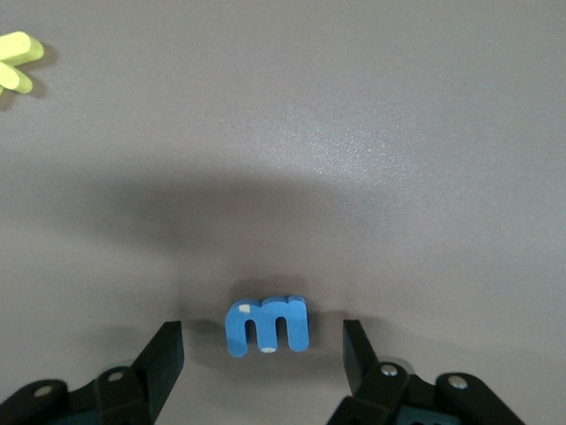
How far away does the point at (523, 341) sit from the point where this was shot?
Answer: 15.9cm
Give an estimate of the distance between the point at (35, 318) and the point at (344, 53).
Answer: 18.2cm
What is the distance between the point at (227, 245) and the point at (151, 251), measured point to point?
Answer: 3.4cm
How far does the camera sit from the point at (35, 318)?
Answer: 15.4cm
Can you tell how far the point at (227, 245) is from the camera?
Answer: 15.3cm
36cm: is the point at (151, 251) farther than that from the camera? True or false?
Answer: false
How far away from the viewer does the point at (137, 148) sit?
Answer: 14.9cm
